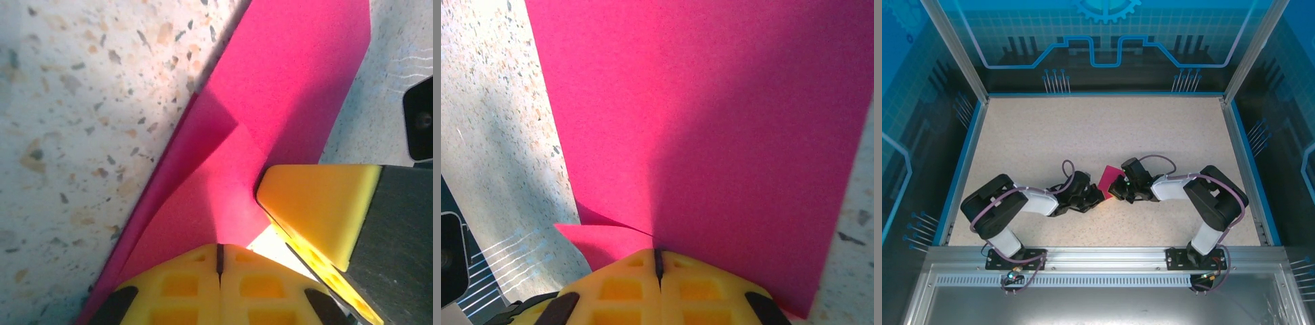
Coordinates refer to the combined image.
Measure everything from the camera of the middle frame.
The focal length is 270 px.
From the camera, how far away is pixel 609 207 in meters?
0.104

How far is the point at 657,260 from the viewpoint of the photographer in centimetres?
8.0

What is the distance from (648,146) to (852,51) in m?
0.051

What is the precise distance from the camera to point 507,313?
0.425 feet

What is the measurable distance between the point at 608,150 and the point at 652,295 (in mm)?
49

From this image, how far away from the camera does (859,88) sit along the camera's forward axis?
4.0cm

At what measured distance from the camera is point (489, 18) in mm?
115

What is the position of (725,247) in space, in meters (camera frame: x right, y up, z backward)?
(0.018, -0.022, -0.071)

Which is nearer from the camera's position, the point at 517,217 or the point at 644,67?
the point at 644,67

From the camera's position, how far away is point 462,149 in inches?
10.55

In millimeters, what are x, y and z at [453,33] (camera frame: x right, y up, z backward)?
(-122, 78, -155)

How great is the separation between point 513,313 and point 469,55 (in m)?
0.143

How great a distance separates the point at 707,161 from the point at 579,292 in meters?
0.045

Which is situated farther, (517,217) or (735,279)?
(517,217)

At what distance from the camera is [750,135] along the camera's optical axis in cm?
5.5

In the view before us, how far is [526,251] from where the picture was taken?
0.790 ft

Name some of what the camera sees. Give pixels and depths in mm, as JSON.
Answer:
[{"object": "paper", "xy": [711, 121], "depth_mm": 60}]

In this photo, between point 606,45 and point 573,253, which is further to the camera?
point 573,253
